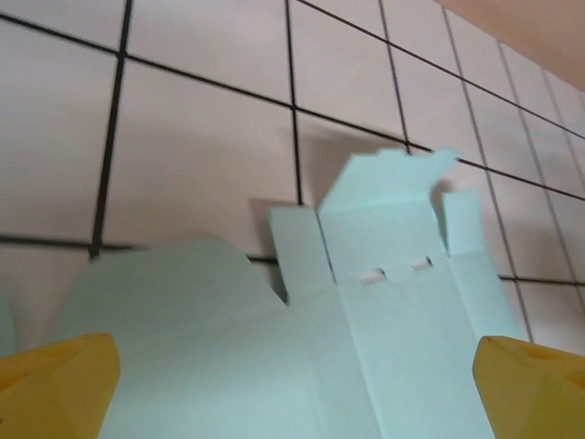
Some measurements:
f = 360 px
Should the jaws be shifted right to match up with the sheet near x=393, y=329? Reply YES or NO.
YES
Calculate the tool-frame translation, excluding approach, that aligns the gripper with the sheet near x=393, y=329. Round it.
Go 6 cm right and 8 cm down.
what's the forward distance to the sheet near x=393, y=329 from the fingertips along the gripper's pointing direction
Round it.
Looks like 9 cm.
